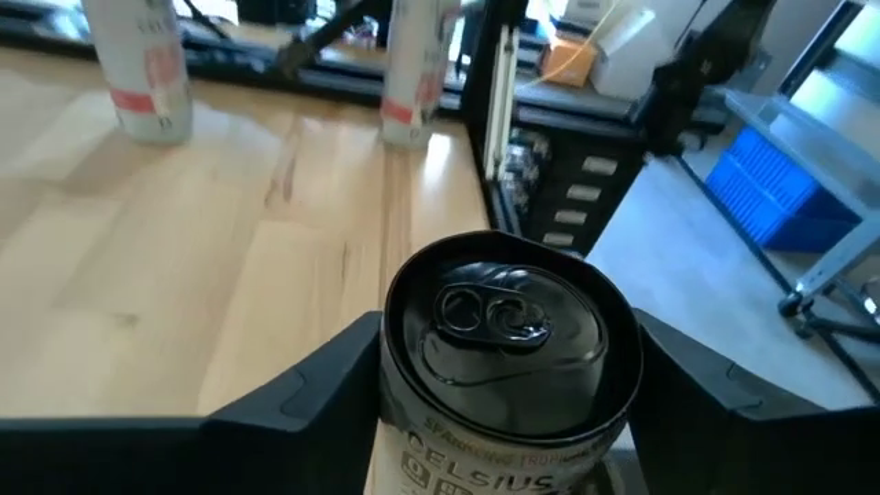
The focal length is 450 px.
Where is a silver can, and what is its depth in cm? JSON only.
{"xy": [132, 25], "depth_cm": 31.2}
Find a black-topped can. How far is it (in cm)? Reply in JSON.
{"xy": [512, 351], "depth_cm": 8.2}
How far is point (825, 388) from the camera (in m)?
1.521
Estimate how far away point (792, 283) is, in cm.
191.9
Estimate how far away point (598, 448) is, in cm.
7.8
